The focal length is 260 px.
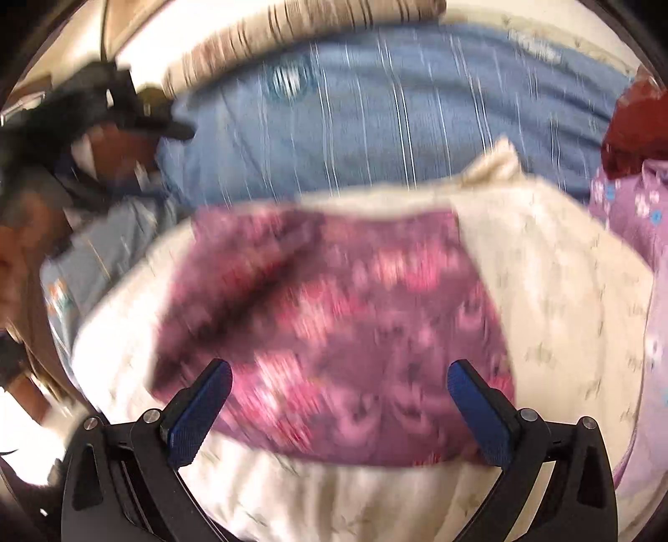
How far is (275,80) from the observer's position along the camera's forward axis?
46.1 centimetres

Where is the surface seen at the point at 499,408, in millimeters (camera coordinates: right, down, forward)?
(53, 40, 65)

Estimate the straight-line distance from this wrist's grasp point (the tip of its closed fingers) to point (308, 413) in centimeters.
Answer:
4.1

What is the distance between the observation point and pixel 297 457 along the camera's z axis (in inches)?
4.57

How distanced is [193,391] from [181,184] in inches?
28.57

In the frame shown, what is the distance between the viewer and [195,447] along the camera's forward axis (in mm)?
64

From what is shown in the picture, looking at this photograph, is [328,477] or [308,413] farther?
[308,413]

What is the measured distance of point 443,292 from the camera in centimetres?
18.6

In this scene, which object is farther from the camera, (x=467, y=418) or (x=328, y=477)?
(x=328, y=477)

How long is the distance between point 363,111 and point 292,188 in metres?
0.228

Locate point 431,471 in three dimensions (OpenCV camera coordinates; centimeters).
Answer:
(4.5, 9.0, 9.7)

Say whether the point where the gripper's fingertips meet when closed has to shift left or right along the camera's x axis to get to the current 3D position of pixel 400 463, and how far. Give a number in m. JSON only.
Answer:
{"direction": "right", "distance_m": 0.030}

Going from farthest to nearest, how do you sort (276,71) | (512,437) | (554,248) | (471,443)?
1. (276,71)
2. (554,248)
3. (471,443)
4. (512,437)

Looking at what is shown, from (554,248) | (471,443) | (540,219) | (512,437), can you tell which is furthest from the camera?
(540,219)

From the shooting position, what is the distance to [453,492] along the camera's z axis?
85 millimetres

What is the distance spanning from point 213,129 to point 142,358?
1.996ft

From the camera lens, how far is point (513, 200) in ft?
1.090

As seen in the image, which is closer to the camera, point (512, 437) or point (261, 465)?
point (512, 437)

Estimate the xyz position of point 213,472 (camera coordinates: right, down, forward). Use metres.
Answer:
(-0.073, 0.109, 0.108)

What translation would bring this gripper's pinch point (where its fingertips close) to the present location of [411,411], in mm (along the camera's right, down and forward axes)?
(38, 30, -6)

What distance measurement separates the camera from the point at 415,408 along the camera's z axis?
12.4 centimetres

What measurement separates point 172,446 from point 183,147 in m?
0.789

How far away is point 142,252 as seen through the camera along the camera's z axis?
1.627 ft

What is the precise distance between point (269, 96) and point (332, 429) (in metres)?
0.660

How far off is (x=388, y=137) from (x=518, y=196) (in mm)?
270

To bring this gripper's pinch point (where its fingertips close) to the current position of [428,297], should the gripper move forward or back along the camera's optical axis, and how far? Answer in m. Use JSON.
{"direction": "forward", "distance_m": 0.056}

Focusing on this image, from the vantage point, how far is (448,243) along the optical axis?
0.760 feet
